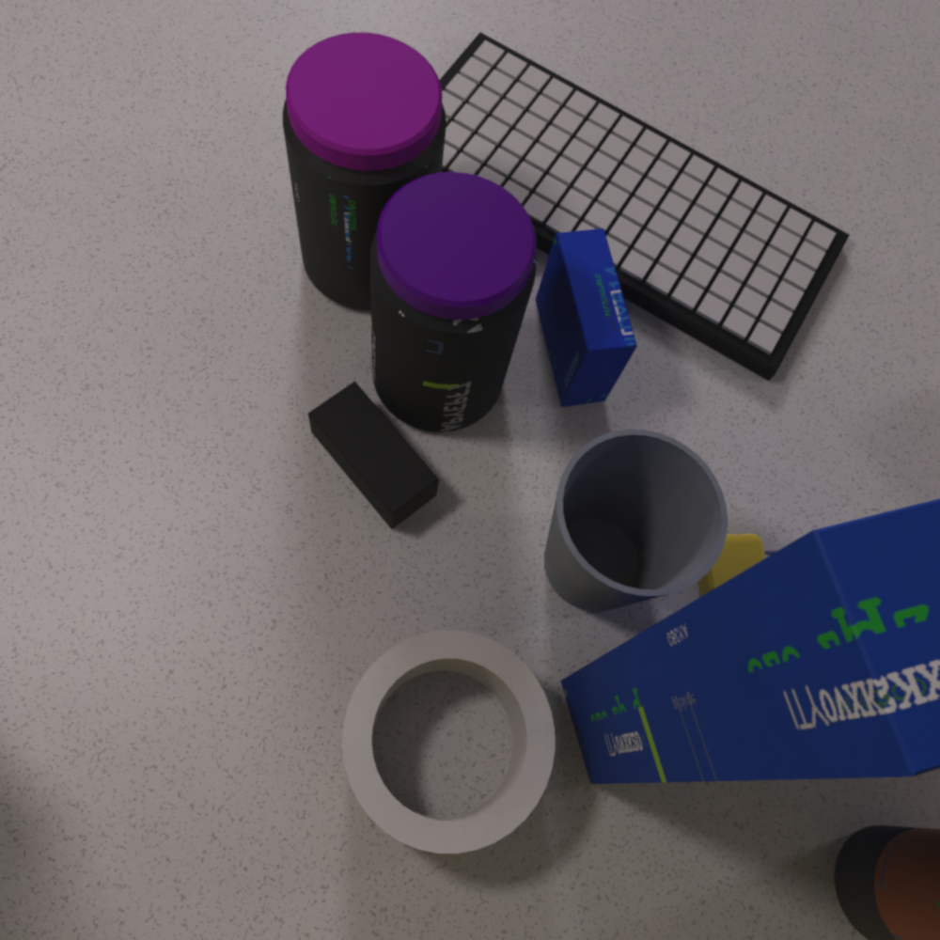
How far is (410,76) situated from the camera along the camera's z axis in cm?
43.3

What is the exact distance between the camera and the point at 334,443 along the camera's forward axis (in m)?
0.49

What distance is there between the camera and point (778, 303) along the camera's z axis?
0.57m

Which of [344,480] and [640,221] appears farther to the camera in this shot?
[640,221]

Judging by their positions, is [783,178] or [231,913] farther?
[783,178]

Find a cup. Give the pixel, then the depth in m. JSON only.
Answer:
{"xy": [633, 522], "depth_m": 0.499}

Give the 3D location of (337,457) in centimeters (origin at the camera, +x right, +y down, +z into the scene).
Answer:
(-7.7, -0.7, 49.9)

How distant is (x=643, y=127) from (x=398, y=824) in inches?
19.01

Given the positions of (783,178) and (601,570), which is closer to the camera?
(601,570)

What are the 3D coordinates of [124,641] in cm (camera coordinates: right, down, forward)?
(-18.7, 9.3, 46.6)

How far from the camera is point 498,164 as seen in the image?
0.58 meters

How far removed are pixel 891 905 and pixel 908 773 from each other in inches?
11.20

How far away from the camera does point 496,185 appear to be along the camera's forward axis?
1.361ft

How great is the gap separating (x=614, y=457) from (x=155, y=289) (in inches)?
12.14

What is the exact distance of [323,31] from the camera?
2.060 feet

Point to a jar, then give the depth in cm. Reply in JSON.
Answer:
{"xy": [447, 298], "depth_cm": 39.0}

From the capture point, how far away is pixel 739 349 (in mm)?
553

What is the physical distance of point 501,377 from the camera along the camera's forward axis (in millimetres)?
491

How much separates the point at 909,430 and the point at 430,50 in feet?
1.41
